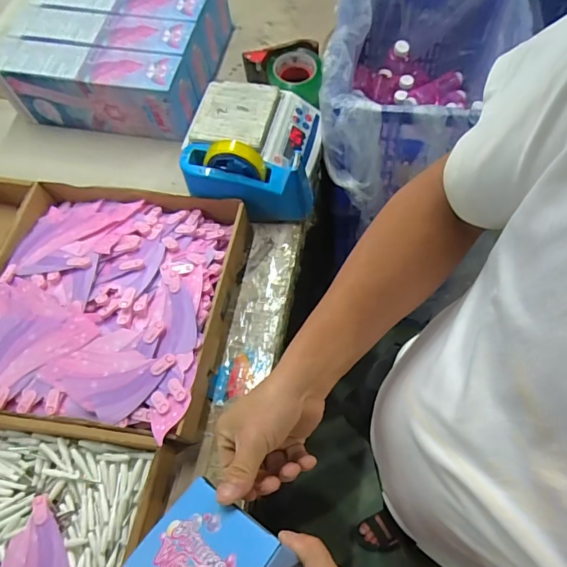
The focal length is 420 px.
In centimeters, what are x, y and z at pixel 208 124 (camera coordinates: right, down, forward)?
(-12.0, -25.8, 79.0)

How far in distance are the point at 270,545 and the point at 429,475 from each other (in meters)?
0.133

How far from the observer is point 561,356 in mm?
201

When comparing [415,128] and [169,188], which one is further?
[169,188]

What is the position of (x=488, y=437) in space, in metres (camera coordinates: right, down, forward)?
(0.142, 0.106, 0.262)

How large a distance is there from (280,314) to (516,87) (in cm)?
44.9

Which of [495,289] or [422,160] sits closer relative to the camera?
[495,289]

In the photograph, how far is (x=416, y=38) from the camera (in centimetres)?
113.2

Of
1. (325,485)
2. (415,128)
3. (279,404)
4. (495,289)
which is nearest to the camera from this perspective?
(495,289)

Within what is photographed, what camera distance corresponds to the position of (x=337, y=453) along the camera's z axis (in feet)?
4.078

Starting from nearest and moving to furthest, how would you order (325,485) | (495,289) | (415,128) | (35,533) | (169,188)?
(495,289), (35,533), (415,128), (169,188), (325,485)

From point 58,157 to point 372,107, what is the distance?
1.938 feet

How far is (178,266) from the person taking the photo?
675 millimetres

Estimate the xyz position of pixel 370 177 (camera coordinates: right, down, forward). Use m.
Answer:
(0.167, -0.186, 0.808)

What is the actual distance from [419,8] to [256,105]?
22.51 inches

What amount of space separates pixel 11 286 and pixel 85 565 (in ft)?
1.347

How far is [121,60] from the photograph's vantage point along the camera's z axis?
83.4 centimetres

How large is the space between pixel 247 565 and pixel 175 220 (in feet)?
1.896

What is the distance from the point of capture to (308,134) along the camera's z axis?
83.1 cm

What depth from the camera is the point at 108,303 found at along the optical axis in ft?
2.076

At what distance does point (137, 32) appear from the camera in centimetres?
87.2

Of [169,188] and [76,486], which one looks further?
[169,188]

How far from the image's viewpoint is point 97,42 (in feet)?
2.817
